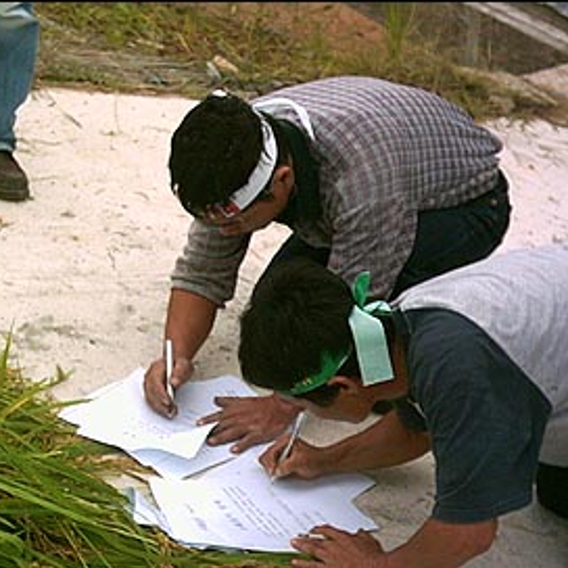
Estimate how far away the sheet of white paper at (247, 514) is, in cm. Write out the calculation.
Edges: (155, 504), (376, 526)
Physical size ≈ 33.5 cm
Size in pixels = sqrt((376 - 155)^2 + (526 - 504)^2) = 222 px
Focal length ≈ 1320 px
Depth = focal length * physical size / size in pixels = 1320 * 33.5 / 222 = 199.2 cm
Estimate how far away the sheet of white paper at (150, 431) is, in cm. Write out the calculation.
Edges: (59, 415), (254, 393)
Physical size ≈ 31.8 cm
Size in pixels = sqrt((254 - 59)^2 + (415 - 393)^2) = 196 px
Depth = focal length * physical size / size in pixels = 1320 * 31.8 / 196 = 214.2 cm
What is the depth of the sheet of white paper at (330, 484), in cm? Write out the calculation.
Edges: (225, 463), (374, 484)
Physical size ≈ 23.7 cm
Size in pixels = sqrt((374 - 225)^2 + (484 - 463)^2) = 150 px
Depth = focal length * physical size / size in pixels = 1320 * 23.7 / 150 = 208.6 cm
